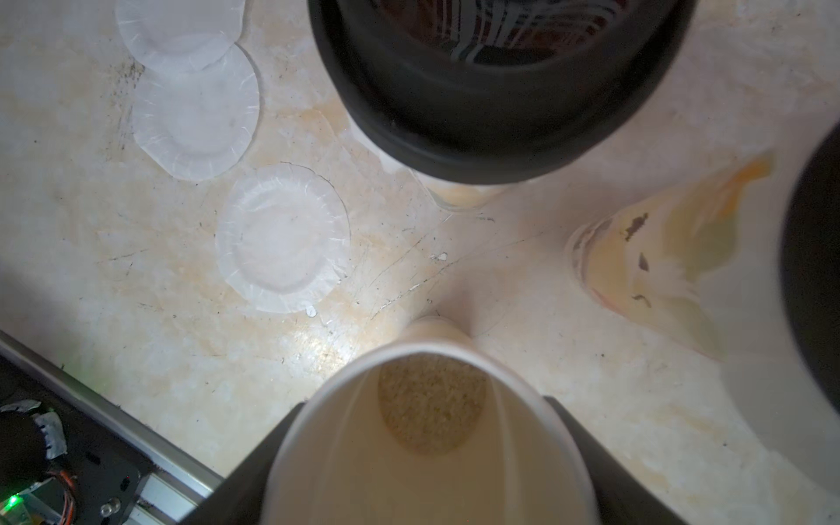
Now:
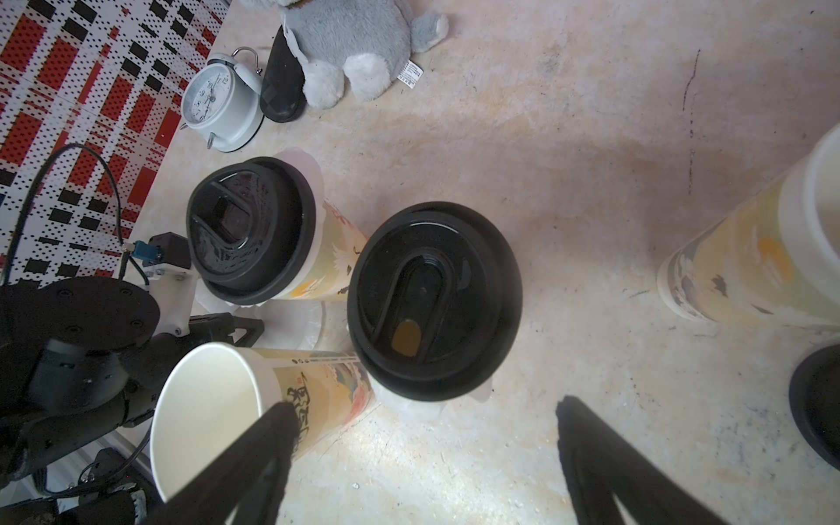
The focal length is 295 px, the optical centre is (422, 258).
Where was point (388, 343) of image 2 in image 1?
moved
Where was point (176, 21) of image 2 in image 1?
out of view
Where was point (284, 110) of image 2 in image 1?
out of view
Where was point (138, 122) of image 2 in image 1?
out of view
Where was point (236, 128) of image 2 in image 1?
out of view
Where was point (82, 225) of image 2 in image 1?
out of view
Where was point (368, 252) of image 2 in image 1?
moved
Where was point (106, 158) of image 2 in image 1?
out of view
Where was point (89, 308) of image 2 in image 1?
moved
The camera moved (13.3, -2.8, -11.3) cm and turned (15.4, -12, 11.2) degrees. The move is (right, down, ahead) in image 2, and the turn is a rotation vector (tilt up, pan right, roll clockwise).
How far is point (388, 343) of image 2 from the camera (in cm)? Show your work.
Match in image 1: it moved, so can't triangulate
Estimated depth: about 13.1 cm
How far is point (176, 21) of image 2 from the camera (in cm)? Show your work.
Match in image 1: out of view, so can't triangulate
Estimated depth: about 54.3 cm
